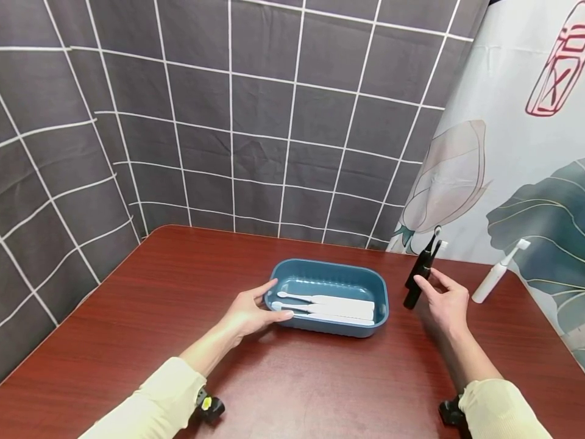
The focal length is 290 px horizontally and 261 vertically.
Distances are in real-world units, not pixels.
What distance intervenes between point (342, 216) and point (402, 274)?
22.4 cm

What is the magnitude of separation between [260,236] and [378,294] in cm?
36.5

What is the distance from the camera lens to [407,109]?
0.55m

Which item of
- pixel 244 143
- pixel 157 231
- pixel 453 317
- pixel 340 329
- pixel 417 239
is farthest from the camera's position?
pixel 157 231

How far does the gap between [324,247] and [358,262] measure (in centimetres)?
10.4

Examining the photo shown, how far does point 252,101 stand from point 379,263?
1.725ft

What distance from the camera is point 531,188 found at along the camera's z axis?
2.051 feet

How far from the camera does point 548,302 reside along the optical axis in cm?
61.5

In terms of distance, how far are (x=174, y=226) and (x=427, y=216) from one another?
66.9 centimetres

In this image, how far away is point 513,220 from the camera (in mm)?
676

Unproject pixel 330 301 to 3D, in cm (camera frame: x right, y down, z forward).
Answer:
(8.3, 19.6, 61.2)

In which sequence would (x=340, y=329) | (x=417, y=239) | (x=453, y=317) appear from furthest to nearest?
(x=417, y=239)
(x=340, y=329)
(x=453, y=317)

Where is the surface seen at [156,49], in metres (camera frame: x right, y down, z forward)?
(-0.250, -0.351, 0.556)

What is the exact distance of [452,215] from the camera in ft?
2.20

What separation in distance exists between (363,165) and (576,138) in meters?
0.45

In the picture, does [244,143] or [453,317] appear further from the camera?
[244,143]

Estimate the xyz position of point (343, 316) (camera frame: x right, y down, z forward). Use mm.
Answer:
(104, 218, 575)

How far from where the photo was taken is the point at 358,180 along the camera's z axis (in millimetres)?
671

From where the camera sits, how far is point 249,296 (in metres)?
0.53

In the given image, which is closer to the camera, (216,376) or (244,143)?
(216,376)

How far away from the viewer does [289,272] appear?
2.123ft

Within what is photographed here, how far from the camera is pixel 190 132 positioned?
2.136ft

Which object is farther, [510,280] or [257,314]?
[510,280]
